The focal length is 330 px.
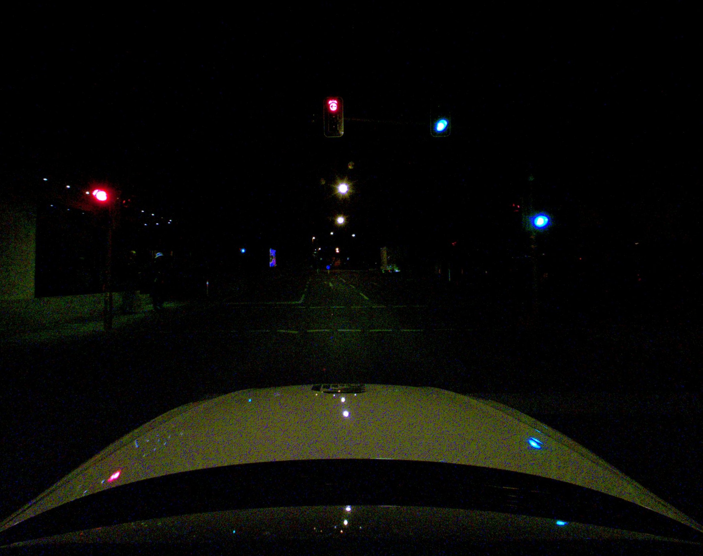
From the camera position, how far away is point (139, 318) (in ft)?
28.6

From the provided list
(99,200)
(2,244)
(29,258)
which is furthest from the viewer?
(99,200)

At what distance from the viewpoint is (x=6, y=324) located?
20.9 ft

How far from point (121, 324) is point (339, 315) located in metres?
5.55

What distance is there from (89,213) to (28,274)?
7.53 ft

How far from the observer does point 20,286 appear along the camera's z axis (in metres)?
6.66

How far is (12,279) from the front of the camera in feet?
21.2

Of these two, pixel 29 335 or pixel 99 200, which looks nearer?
pixel 29 335

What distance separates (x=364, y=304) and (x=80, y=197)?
8933 millimetres

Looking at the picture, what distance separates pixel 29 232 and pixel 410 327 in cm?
872

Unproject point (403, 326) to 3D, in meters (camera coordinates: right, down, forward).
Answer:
(1.20, 1.12, 7.85)

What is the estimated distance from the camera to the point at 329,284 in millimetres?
22188

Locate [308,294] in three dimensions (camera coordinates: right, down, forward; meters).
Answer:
(-2.09, 0.77, 15.82)

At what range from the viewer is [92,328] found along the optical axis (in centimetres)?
737

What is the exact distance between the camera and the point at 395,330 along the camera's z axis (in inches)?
290

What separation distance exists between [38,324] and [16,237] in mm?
1943

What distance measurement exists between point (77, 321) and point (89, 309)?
0.71 meters

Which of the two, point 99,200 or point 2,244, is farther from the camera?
point 99,200

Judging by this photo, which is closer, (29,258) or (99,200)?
(29,258)

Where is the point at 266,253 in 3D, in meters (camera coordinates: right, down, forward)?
(-16.63, -4.62, 63.67)

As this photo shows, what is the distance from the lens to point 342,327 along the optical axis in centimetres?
771

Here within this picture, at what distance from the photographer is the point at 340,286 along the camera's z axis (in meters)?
20.9

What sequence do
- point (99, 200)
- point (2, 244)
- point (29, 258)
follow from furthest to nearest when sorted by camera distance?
1. point (99, 200)
2. point (29, 258)
3. point (2, 244)
